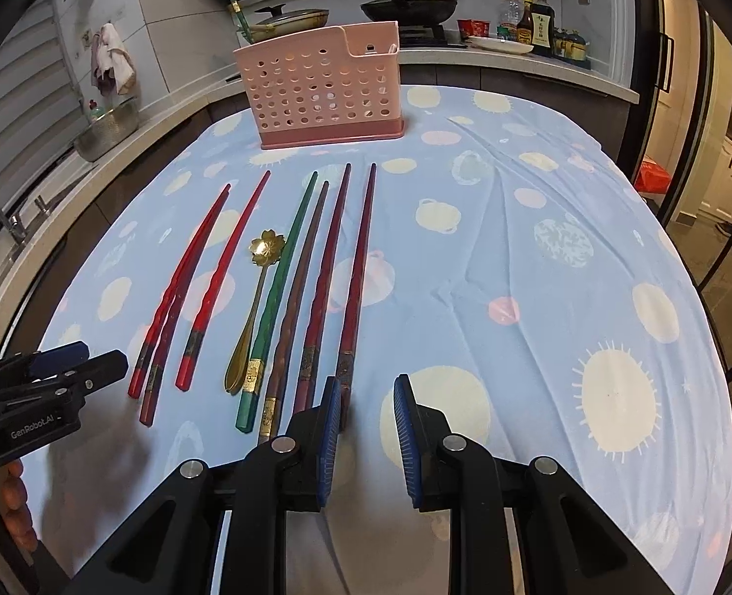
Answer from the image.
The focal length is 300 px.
Prompt: What is the distance between the camera and the gold flower-bowl spoon seen at (258, 281)? Reply in plain English.
Response: The depth of the gold flower-bowl spoon seen at (258, 281) is 198 millimeters.

Prompt: please estimate depth for the point at (293, 352)
Reply in plain English.
Response: Seen from the camera, the point at (293, 352) lies at a depth of 160 millimeters.

Prompt: Camera-to-point at (388, 464) range? Reply in plain English.
Response: The depth of the point at (388, 464) is 119 millimeters.

